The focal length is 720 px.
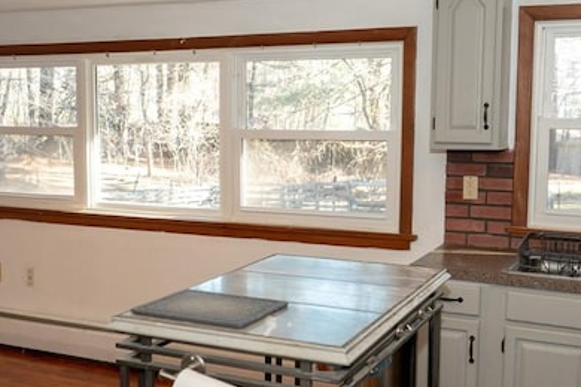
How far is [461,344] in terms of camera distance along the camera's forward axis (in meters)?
2.83

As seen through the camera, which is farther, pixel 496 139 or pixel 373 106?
pixel 373 106

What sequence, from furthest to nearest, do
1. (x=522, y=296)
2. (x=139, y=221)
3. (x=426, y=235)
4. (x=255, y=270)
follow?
(x=139, y=221) → (x=426, y=235) → (x=522, y=296) → (x=255, y=270)

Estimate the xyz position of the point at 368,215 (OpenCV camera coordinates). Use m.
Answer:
(0.39, 0.11, 3.61)

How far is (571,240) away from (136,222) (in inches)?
91.5

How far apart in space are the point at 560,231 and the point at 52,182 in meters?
2.93

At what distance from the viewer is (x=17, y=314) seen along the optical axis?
14.9 ft

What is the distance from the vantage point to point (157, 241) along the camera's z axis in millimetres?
4083

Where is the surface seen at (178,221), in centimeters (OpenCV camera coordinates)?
(-62, 15, 399)

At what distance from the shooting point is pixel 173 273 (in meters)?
4.05

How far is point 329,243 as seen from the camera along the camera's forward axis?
364cm

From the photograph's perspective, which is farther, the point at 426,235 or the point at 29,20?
the point at 29,20

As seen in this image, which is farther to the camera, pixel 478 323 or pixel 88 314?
pixel 88 314

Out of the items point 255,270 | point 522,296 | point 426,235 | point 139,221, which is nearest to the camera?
point 255,270

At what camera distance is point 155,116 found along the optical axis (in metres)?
4.07

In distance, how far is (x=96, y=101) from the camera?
4.22 meters

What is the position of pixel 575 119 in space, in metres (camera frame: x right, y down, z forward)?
(1.26, -0.32, 3.16)

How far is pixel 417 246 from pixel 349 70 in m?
0.93

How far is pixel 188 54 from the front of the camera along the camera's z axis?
390cm

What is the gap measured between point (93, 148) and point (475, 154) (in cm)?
222

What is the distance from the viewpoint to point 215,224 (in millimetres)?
3897

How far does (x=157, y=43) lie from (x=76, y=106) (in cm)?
68

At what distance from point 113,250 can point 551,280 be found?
253 cm
